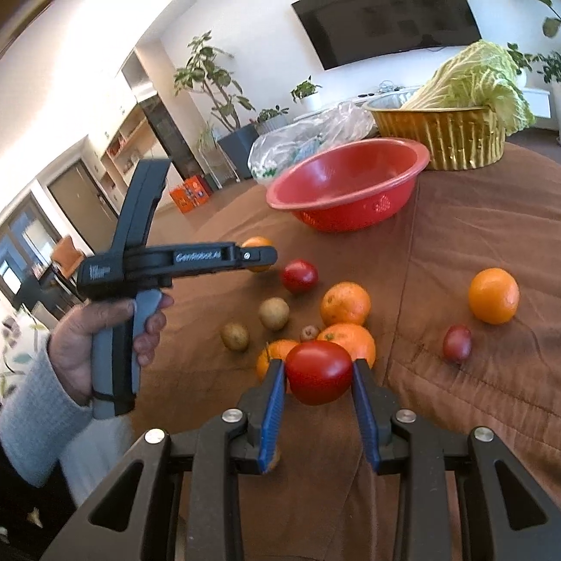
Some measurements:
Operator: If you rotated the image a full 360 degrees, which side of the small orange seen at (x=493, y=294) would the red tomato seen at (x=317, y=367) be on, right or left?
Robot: left
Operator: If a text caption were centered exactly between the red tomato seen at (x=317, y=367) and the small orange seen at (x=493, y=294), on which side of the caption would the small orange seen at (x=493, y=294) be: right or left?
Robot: right
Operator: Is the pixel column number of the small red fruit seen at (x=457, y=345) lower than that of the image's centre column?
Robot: no
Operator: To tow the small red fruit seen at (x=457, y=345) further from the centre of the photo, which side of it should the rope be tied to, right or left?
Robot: right
